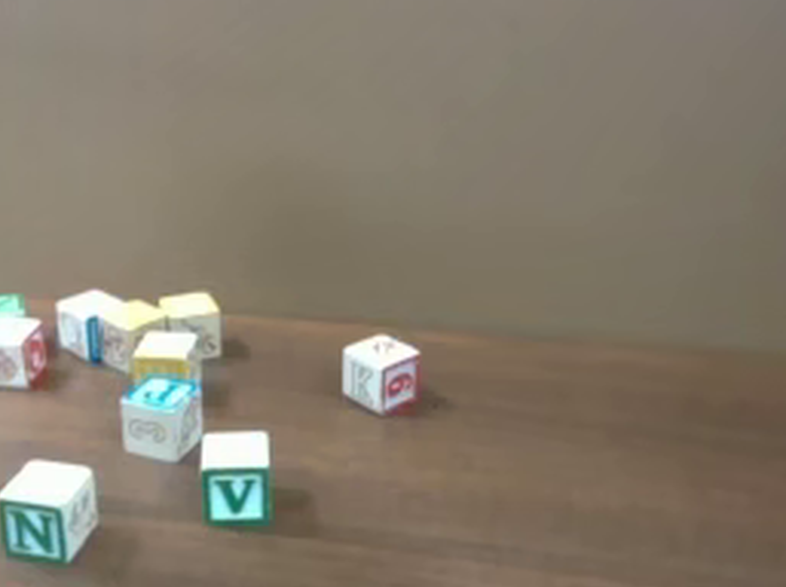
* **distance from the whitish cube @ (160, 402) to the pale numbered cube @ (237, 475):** 72 millimetres
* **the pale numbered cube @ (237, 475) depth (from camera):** 433 millimetres
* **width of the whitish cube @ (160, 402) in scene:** 37 millimetres
